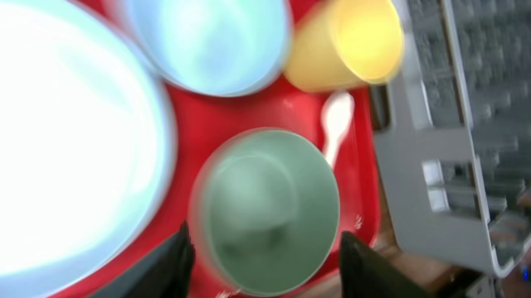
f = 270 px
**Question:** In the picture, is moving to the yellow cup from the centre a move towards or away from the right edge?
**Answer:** Towards

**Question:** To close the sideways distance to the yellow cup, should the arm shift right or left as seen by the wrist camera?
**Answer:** Right

